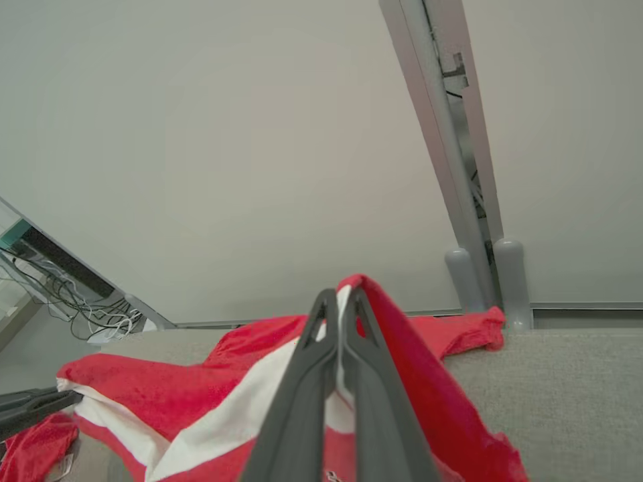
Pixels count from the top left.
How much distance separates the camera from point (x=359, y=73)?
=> approximately 0.360 metres
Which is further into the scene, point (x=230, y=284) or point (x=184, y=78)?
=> point (x=230, y=284)
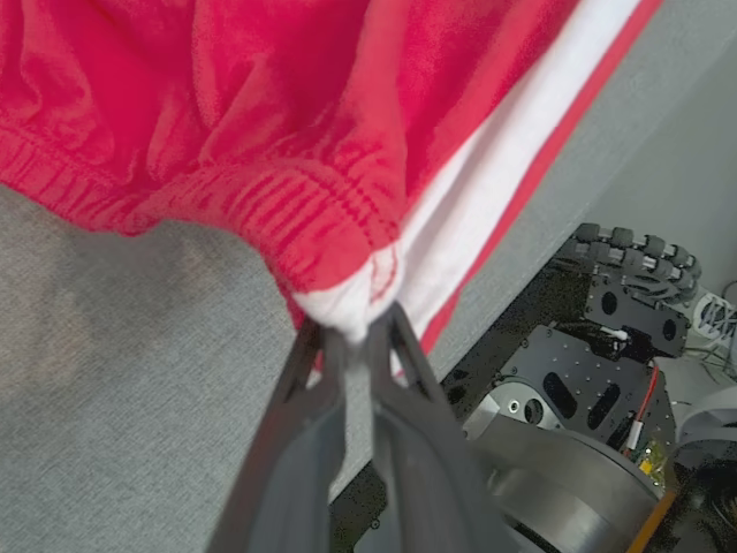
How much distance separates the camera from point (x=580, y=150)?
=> approximately 0.314 metres
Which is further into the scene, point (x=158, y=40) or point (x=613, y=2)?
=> point (x=158, y=40)
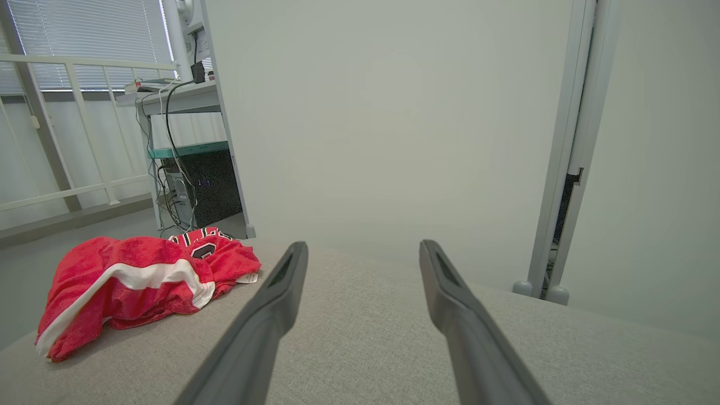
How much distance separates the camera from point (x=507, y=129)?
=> approximately 0.552 metres
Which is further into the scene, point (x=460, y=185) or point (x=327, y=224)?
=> point (x=327, y=224)
